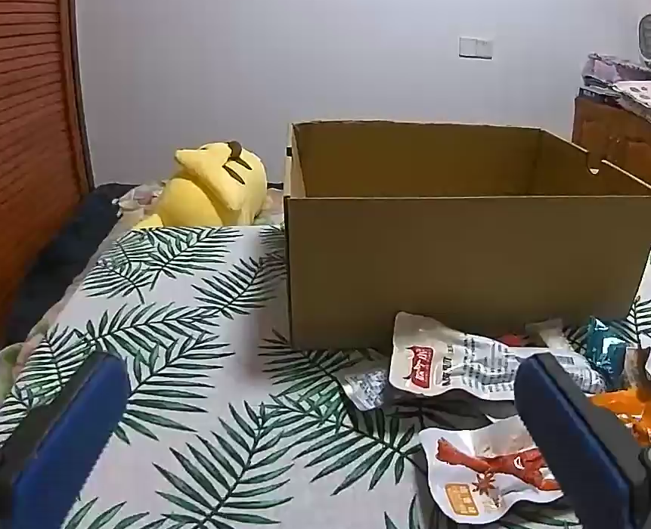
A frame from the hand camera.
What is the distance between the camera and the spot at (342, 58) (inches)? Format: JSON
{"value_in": 77.4}
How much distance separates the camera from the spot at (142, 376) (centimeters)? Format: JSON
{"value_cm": 31.5}
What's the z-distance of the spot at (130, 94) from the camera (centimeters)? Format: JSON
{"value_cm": 198.2}
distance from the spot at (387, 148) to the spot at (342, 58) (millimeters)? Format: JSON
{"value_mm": 1663}
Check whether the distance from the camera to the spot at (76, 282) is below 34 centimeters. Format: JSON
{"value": false}
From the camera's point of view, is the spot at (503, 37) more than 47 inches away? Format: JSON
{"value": true}
